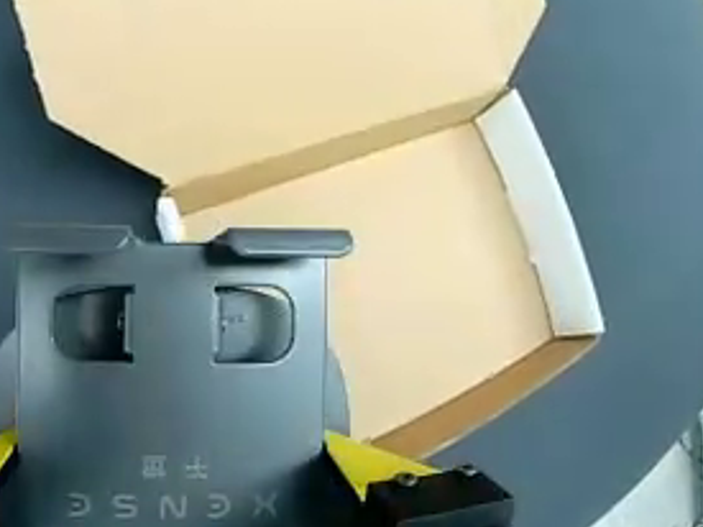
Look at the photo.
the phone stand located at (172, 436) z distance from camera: 9.2 cm
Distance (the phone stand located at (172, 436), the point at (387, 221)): 19.9 cm
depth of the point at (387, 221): 27.7 cm
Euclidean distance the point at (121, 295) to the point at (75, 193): 16.0 cm
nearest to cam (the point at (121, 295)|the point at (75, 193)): The point at (121, 295)
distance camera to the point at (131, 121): 18.4 cm
